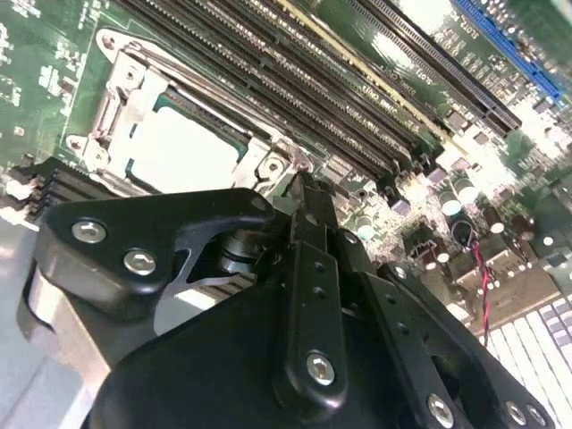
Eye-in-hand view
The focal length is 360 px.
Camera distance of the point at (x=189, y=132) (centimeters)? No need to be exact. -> I'd estimate 15 cm.
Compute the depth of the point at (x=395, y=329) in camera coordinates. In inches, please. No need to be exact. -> Estimated at 3 in.
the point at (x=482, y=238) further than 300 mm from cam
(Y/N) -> N
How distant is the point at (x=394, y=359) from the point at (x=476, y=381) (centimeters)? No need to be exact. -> Around 3 cm, point to point.
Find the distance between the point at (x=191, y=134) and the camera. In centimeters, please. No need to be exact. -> It's about 15 cm away.
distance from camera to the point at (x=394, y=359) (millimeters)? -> I'd say 72 mm.
